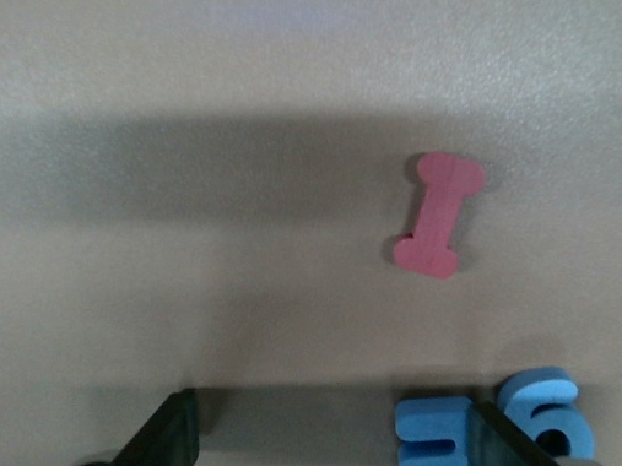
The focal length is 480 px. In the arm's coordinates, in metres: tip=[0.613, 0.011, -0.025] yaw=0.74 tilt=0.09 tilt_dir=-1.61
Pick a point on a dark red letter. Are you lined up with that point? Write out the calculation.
Dark red letter: pixel (438, 215)
Where the gripper would land: (337, 397)
Gap right in the image ≈ 0.032 m
Gap up in the image ≈ 0.069 m
Image right, in the arm's axes = (cos(yaw), sin(yaw)) = (cos(0.74), sin(0.74)) = (0.738, 0.674)
Image up, in the arm's axes = (-sin(yaw), cos(yaw)) = (-0.674, 0.738)
Move = gap right × image right + gap up × image up = 0.032 × (0.738, 0.674) + 0.069 × (-0.674, 0.738) = (-0.023, 0.072) m
Target = tip + move = (0.613, 0.011) + (-0.023, 0.072) = (0.590, 0.083) m
Length of the move = √((-0.023)² + 0.072²) = 0.076 m
Lined up (within 0.02 m)? 0.076 ≥ 0.02, so no
